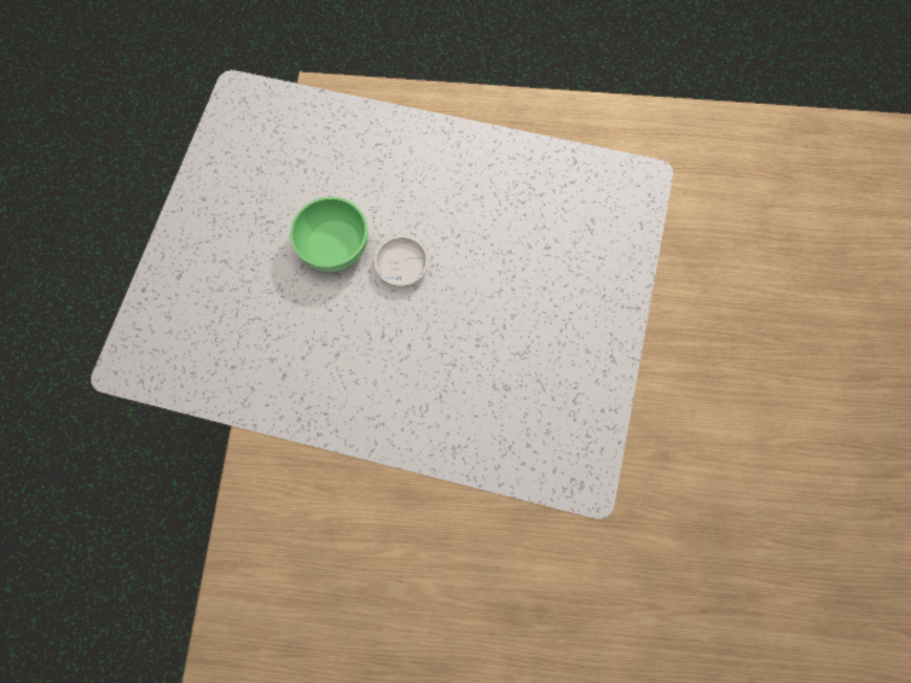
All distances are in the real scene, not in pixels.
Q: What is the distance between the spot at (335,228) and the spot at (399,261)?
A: 3.4 in
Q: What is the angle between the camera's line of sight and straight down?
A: 18 deg
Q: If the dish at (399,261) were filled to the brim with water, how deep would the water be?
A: 0.4 in
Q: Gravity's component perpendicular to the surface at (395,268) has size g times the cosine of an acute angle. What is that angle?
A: 0 deg
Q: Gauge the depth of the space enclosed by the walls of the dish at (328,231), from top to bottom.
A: 1.3 in
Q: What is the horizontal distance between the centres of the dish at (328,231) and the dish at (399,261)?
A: 3.3 in
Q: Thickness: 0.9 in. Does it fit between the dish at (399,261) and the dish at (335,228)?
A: No
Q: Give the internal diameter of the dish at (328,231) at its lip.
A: 3.2 in
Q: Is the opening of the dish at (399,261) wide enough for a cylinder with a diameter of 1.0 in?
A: Yes
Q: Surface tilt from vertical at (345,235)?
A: 90 deg
